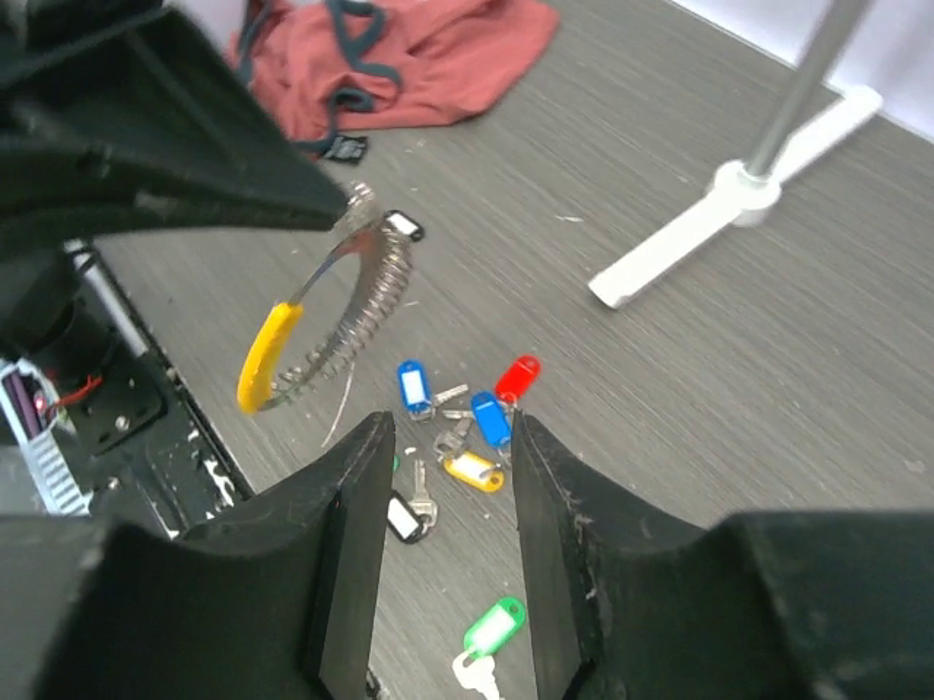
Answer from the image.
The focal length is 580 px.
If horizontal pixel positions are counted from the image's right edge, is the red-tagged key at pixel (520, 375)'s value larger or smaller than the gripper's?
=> smaller
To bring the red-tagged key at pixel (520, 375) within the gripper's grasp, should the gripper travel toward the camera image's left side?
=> no
